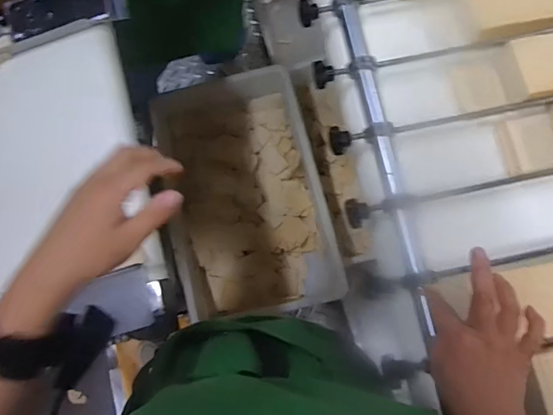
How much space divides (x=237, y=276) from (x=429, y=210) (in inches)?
30.86

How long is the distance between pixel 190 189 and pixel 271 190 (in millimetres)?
228

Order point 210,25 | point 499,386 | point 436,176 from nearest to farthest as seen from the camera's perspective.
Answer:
point 499,386 < point 436,176 < point 210,25

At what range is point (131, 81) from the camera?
38.67 inches

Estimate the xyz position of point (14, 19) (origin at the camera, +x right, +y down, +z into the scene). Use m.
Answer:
(-0.407, -0.291, 0.674)

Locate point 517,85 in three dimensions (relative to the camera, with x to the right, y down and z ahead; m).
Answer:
(0.301, -0.153, 0.585)

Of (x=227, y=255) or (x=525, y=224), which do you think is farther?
(x=227, y=255)

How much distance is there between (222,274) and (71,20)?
777 mm

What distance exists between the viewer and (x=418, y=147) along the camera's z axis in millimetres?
593

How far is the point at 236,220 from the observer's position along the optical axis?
4.195 ft

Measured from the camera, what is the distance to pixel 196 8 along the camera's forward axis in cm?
94.3

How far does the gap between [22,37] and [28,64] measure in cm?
4.4

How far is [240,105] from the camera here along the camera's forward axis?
52.20 inches

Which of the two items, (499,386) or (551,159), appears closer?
(499,386)

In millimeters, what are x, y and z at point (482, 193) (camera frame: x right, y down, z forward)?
(258, -19, 591)

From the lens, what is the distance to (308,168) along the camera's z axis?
1.280 meters

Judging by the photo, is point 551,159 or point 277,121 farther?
point 277,121

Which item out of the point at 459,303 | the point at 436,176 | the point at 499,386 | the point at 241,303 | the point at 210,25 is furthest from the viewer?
the point at 241,303

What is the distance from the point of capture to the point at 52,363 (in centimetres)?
37.9

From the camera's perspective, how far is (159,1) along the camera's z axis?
88.5 centimetres

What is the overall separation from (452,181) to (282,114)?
0.821 meters

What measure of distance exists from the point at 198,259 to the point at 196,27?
605 millimetres

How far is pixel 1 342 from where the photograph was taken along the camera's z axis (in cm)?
33.5
